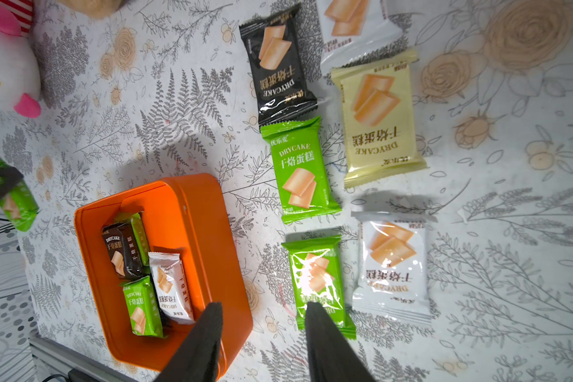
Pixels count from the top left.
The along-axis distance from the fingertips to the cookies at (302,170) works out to 10.5 centimetres.
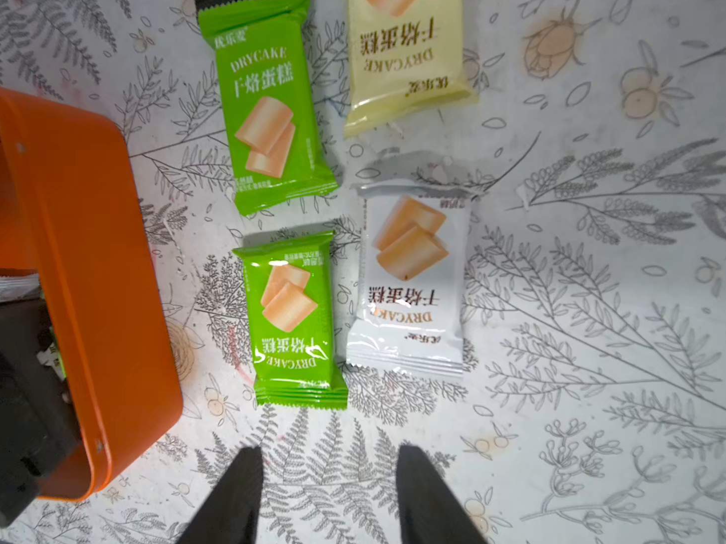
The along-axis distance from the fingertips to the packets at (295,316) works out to 7.4 centimetres.
